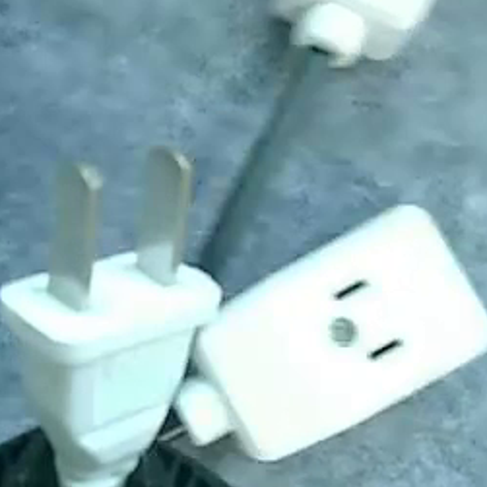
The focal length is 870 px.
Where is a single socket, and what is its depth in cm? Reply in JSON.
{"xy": [340, 330], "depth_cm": 15.0}
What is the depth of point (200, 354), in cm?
14.9
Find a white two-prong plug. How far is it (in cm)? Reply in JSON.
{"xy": [105, 340], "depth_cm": 9.9}
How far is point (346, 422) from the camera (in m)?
0.148
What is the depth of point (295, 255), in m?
0.170
